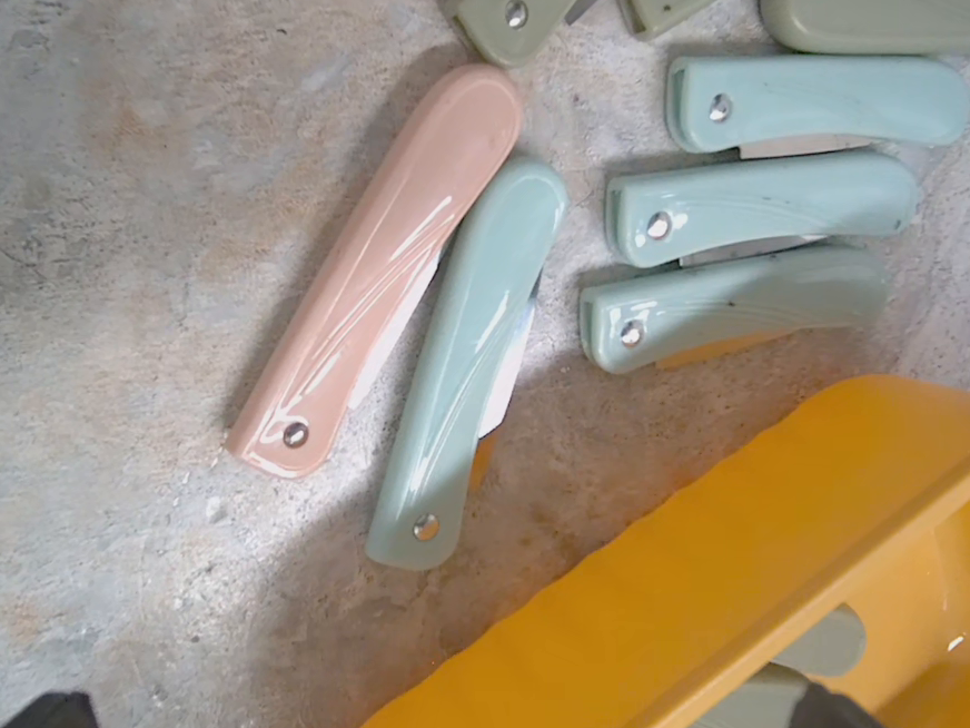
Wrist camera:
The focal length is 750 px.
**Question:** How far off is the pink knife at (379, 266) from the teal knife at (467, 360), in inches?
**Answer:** approximately 1.2 in

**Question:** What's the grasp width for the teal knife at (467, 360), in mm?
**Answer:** approximately 24 mm

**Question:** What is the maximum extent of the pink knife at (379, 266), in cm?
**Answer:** approximately 9.6 cm

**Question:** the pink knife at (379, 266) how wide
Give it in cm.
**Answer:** approximately 2.0 cm

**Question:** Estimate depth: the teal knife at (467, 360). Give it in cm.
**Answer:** approximately 17.4 cm

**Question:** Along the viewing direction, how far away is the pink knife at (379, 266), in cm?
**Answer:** approximately 16.0 cm

